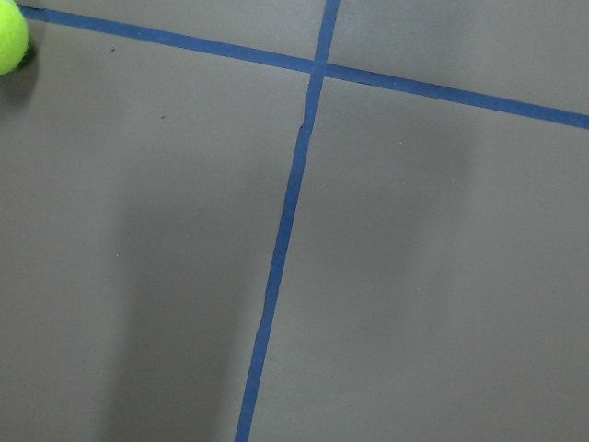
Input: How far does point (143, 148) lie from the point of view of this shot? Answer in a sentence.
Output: The depth at point (143, 148) is 32.7 cm.
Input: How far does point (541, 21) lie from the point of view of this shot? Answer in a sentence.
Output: The depth at point (541, 21) is 32.0 cm.
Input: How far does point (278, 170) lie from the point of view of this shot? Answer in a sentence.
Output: The depth at point (278, 170) is 32.5 cm.
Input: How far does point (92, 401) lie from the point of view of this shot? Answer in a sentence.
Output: The depth at point (92, 401) is 33.0 cm.
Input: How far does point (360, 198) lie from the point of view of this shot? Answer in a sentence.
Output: The depth at point (360, 198) is 32.4 cm.
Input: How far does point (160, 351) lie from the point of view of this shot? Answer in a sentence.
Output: The depth at point (160, 351) is 32.8 cm.
